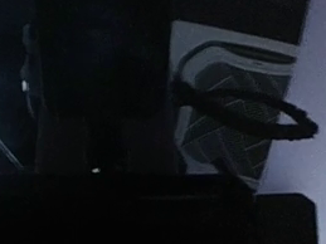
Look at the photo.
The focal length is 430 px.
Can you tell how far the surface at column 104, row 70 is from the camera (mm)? 75
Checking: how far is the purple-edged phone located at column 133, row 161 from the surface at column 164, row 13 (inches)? 1.1
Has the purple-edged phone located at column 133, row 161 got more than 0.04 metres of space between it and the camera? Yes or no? Yes
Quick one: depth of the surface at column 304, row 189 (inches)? 3.5
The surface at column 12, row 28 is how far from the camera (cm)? 7.2
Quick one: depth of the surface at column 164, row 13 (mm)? 77
